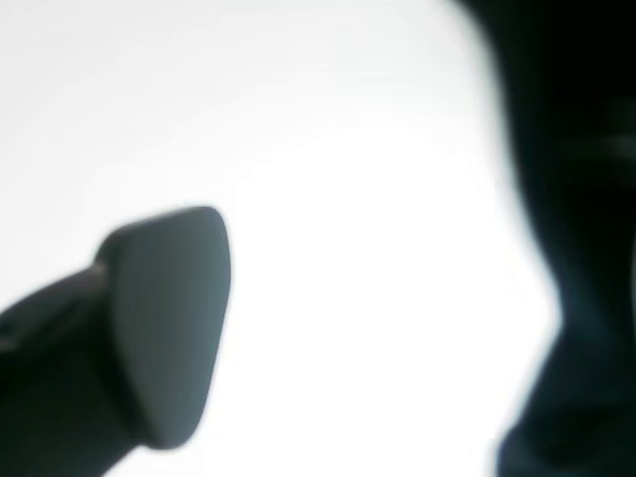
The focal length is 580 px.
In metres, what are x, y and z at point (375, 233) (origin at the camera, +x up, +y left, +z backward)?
(0.002, -0.020, -0.201)

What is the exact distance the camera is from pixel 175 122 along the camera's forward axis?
24.8 centimetres

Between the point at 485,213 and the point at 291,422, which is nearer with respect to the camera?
the point at 485,213

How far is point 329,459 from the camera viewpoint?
9.62 inches

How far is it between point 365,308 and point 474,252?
5.0 centimetres

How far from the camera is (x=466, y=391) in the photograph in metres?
0.194

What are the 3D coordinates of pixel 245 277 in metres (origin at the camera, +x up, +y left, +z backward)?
(-0.016, 0.028, -0.244)

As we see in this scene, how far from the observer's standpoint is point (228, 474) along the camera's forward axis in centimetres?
28.8

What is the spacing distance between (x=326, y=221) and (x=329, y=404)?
0.077m

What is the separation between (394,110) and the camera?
0.186 m

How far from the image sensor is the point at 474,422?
19.5cm

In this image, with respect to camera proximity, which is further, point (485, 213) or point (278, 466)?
point (278, 466)

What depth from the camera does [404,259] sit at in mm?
197

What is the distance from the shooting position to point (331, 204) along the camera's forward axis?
0.687 ft

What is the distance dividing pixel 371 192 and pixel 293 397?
99 millimetres

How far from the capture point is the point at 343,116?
198 mm

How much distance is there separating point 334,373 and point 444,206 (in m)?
0.086

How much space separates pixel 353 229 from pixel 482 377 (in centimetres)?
6.8

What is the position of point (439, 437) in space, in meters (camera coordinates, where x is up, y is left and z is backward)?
(-0.074, -0.044, -0.206)

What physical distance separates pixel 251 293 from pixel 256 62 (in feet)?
0.288
